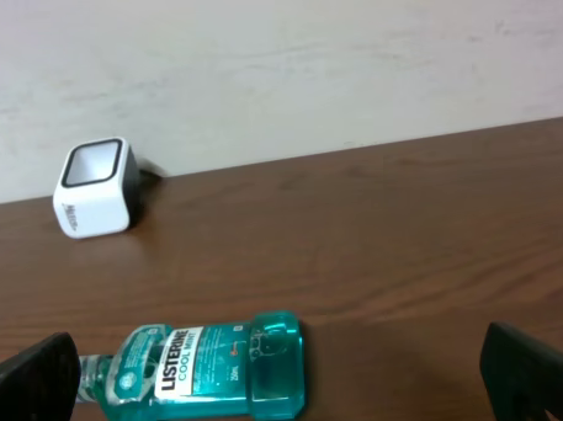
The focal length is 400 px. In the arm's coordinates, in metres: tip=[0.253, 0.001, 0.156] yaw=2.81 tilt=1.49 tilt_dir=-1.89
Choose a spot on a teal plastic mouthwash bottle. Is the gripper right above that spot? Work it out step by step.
Teal plastic mouthwash bottle: at (218, 369)
Where the gripper would land: below the image
Error right in the image ≈ -0.056 m
Error up in the image ≈ 0.107 m
Image right, in the arm's axes = (cos(yaw), sin(yaw)) = (cos(2.81), sin(2.81)) = (-0.946, 0.326)
Image up, in the arm's axes = (-sin(yaw), cos(yaw)) = (-0.326, -0.946)
Move = error right × image right + error up × image up = -0.056 × (-0.946, 0.326) + 0.107 × (-0.326, -0.946) = (0.018, -0.119) m
Target = tip + move = (0.253, 0.001) + (0.018, -0.119) = (0.271, -0.118) m
Distance to move = √(0.018² + (-0.119)²) = 0.120 m
Lined up (within 0.02 m)? 0.120 ≥ 0.02, so no
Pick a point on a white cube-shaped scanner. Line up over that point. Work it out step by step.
White cube-shaped scanner: at (97, 188)
Where the gripper would land: below the image
Error right in the image ≈ -0.226 m
Error up in the image ≈ 0.360 m
Image right, in the arm's axes = (cos(yaw), sin(yaw)) = (cos(2.81), sin(2.81)) = (-0.946, 0.326)
Image up, in the arm's axes = (-sin(yaw), cos(yaw)) = (-0.326, -0.946)
Move = error right × image right + error up × image up = -0.226 × (-0.946, 0.326) + 0.360 × (-0.326, -0.946) = (0.096, -0.414) m
Target = tip + move = (0.253, 0.001) + (0.096, -0.414) = (0.349, -0.413) m
Distance to move = √(0.096² + (-0.414)²) = 0.425 m
Lined up before moving (within 0.02 m)? 0.425 ≥ 0.02, so no
